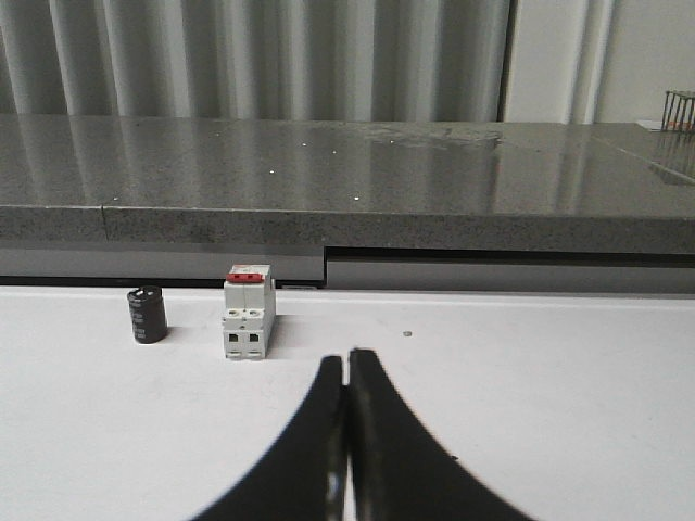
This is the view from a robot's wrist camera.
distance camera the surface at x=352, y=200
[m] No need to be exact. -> In camera coordinates, the surface at x=352, y=200 has a depth of 0.59 m.
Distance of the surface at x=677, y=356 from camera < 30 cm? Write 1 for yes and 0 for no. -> 0
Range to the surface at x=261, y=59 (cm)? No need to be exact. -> Seen from the camera, the surface at x=261, y=59 lies at a depth of 109 cm.
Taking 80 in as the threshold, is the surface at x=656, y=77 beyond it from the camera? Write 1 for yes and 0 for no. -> 0
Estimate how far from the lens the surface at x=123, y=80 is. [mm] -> The depth of the surface at x=123, y=80 is 1093 mm.
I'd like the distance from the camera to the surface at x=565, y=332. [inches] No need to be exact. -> Looking through the camera, the surface at x=565, y=332 is about 21 in away.
